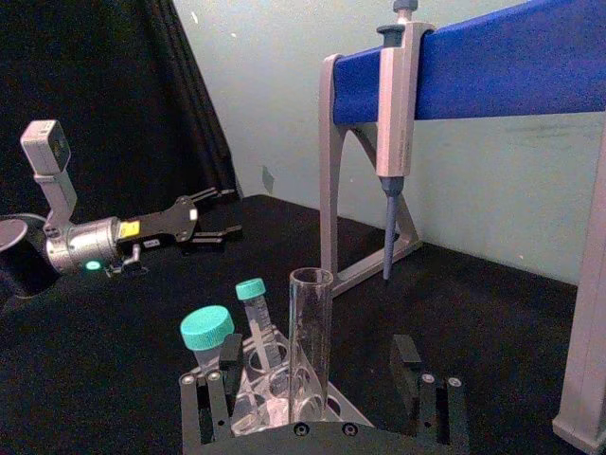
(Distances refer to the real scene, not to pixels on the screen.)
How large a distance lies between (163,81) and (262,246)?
2.086ft

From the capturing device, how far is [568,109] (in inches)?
8.54

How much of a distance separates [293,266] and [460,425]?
46.1cm

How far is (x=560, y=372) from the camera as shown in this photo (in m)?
0.296

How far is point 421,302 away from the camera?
0.419 meters

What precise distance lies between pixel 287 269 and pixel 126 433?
298mm

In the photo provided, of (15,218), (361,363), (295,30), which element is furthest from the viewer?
(295,30)

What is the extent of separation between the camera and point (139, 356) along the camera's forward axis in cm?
45.1

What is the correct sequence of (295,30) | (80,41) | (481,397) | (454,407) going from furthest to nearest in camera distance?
(80,41), (295,30), (481,397), (454,407)

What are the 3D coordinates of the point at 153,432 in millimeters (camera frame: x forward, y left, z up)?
(334, 133, -185)

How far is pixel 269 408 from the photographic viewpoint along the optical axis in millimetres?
259

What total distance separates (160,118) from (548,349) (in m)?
1.021

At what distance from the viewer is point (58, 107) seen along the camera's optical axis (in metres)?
0.899

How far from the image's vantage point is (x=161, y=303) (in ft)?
1.864

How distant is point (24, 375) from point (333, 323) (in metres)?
0.405

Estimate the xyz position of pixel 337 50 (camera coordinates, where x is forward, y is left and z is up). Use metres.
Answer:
(0.547, -0.054, 0.261)

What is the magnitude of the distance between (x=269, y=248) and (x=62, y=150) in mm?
358

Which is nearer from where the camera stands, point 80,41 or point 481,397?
point 481,397

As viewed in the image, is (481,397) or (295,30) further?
(295,30)

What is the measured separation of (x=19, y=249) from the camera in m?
0.419

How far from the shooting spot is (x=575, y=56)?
0.688ft

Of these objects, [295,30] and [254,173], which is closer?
[295,30]

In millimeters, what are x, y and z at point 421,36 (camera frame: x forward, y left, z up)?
(295, -96, 152)
